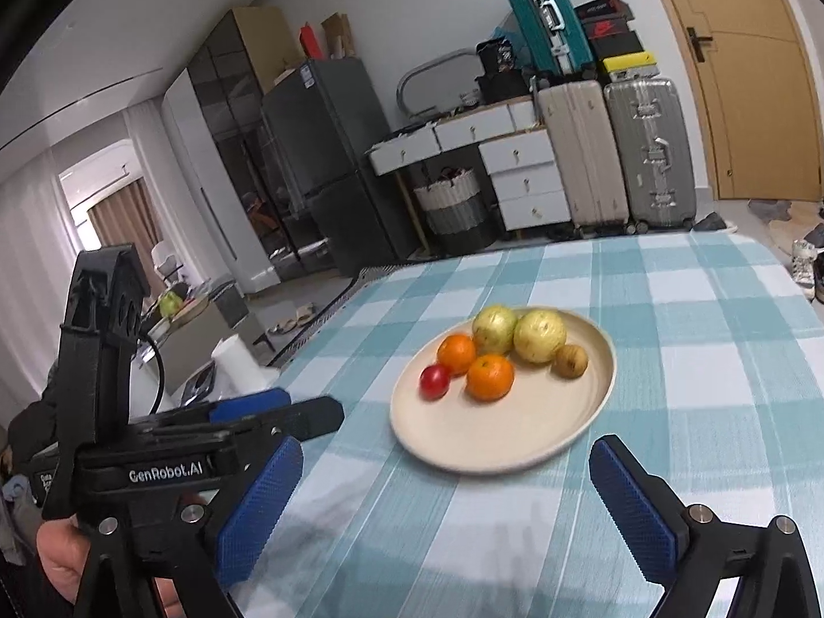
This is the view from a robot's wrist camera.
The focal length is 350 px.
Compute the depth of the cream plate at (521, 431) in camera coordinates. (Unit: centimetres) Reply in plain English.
The estimated depth of the cream plate at (521, 431) from the camera is 29.2 cm.
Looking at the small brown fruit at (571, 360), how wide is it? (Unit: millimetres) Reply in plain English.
The small brown fruit at (571, 360) measures 33 mm across.
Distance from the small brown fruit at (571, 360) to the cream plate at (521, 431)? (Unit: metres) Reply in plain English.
The Euclidean distance from the cream plate at (521, 431) to the small brown fruit at (571, 360) measures 0.080 m.
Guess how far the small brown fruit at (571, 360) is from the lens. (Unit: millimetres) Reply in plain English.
The small brown fruit at (571, 360) lies at roughly 307 mm from the camera.
